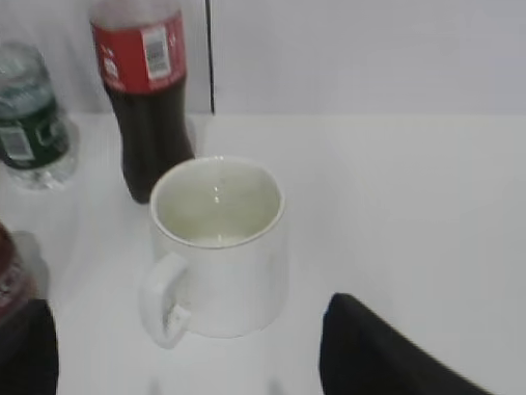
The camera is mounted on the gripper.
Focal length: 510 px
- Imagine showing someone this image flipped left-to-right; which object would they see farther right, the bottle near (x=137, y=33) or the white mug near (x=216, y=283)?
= the bottle
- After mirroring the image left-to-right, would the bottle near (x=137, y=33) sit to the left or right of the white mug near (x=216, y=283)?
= right
